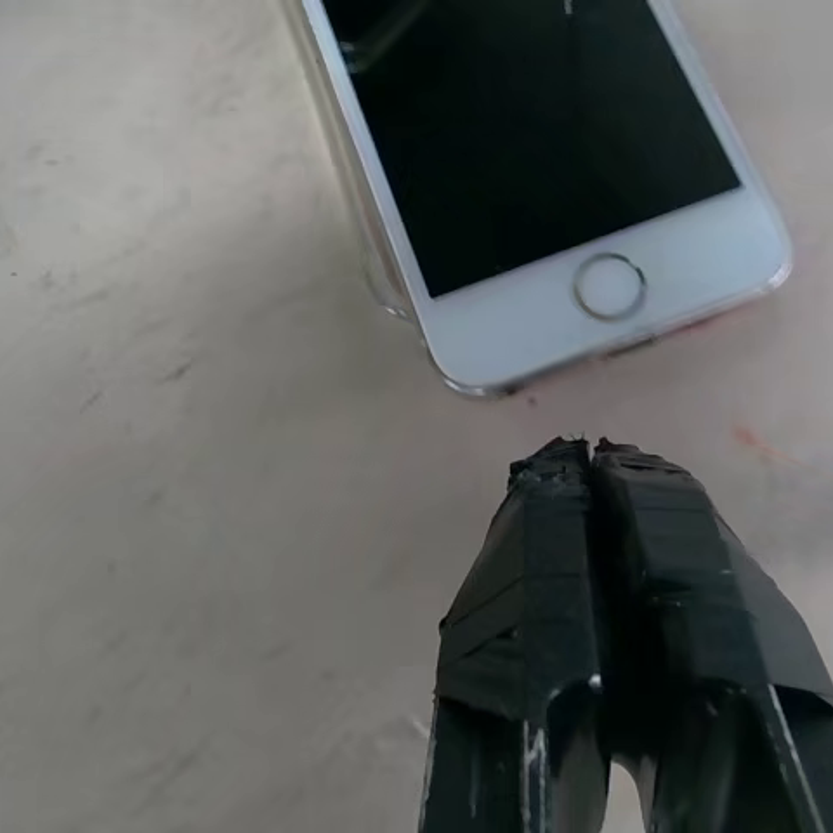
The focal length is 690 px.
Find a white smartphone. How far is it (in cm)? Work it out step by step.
Location: (568, 207)
Edge pixels: (362, 211), (708, 84)
Span in pixels = sqrt((708 - 362)**2 + (211 - 84)**2) = 369 px
True span ~ 6.4 cm
Depth = focal length * true span / span in pixels = 690 * 6.4 / 369 = 12.0 cm
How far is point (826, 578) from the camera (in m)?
0.109
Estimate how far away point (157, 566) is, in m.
0.107
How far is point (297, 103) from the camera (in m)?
0.121
